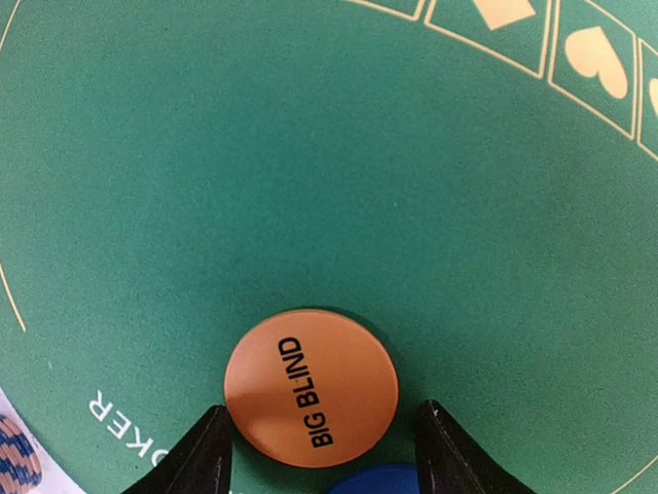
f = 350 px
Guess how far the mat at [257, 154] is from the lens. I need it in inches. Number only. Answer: 3.7
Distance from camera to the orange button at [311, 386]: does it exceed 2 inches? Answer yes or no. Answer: Yes
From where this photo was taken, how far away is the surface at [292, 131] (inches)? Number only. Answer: 3.7
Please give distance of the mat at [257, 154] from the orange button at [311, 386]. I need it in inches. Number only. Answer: 2.5
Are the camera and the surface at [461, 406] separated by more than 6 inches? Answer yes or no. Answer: No
